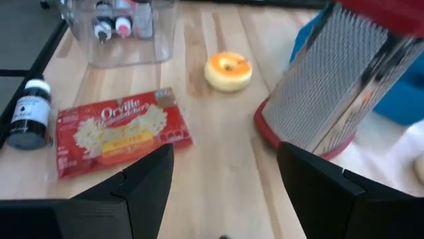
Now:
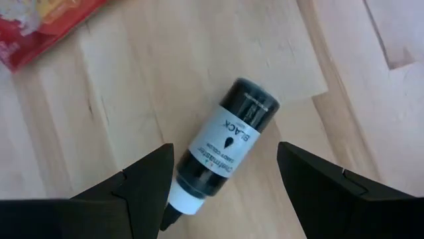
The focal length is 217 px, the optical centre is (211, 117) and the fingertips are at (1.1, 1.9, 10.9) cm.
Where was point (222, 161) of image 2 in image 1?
out of view
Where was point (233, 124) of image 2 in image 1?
out of view
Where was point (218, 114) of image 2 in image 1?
out of view
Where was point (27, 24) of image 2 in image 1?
[89, 152]
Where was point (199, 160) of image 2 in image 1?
out of view
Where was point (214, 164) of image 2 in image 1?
out of view
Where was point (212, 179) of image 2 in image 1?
out of view
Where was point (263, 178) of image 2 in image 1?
out of view
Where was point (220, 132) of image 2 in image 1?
out of view
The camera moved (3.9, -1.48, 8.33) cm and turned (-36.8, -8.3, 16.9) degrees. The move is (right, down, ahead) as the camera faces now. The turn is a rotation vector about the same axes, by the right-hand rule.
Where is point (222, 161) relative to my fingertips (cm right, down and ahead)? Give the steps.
Same point in image 1: out of view, so can't triangulate
Depth ~ 14.0 cm
Right of the camera = (x - centre x) * depth / focal length = (222 - 211) * 14.0 / 217 = 0.7 cm
Down from the camera = (y - centre y) * depth / focal length = (161 - 117) * 14.0 / 217 = 2.8 cm
From the fingertips = (right, down, depth) - fingertips = (0.7, 2.8, 14.0) - (1.1, 1.9, 10.9) = (-0.4, 0.9, 3.1) cm
Between the fingers? no
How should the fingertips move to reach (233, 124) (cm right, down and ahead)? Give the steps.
Same point in image 1: out of view, so can't triangulate
Depth ~ 13.8 cm
Right of the camera = (x - centre x) * depth / focal length = (233 - 211) * 13.8 / 217 = 1.4 cm
Down from the camera = (y - centre y) * depth / focal length = (124 - 117) * 13.8 / 217 = 0.4 cm
From the fingertips = (right, down, depth) - fingertips = (1.4, 0.4, 13.8) - (1.1, 1.9, 10.9) = (0.3, -1.5, 2.9) cm
Between the fingers? no
